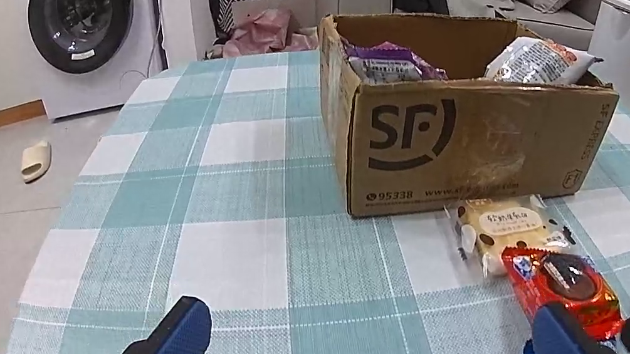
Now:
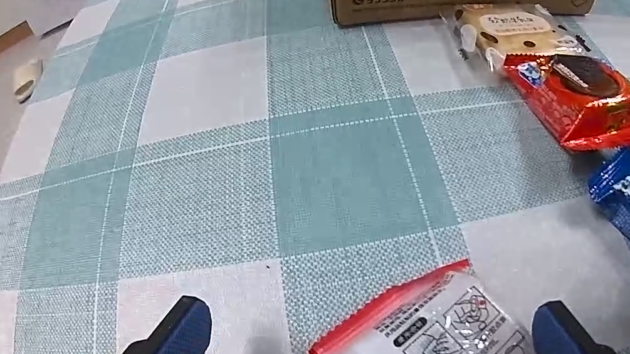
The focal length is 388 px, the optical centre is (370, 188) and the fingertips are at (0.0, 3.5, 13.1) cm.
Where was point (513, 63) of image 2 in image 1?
[509, 254]
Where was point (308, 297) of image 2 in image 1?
out of view
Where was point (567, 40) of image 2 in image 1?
[555, 237]
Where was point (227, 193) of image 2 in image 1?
out of view
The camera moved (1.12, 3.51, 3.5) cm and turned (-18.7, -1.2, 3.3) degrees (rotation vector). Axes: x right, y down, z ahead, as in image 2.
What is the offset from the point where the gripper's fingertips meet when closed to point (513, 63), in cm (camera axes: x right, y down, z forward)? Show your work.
Match in image 1: (509, 254)
Lens distortion: too large to triangulate
Estimated depth ≈ 19.0 cm
Right of the camera ≈ 7.7 cm
Down from the camera ≈ -6.7 cm
From the fingertips = (right, down, depth) - fingertips = (7.7, -6.7, 19.0) - (0.0, 3.5, 13.1) = (7.7, -10.2, 5.9) cm
Is that point where the fingertips would close? no
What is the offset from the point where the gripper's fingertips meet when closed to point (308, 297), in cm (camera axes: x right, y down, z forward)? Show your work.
Match in image 1: out of view, so can't triangulate
Estimated depth ≈ 14.4 cm
Right of the camera ≈ -2.4 cm
Down from the camera ≈ 4.2 cm
From the fingertips = (right, down, depth) - fingertips = (-2.4, 4.2, 14.4) - (0.0, 3.5, 13.1) = (-2.4, 0.7, 1.3) cm
Is that point where the fingertips would close? maybe
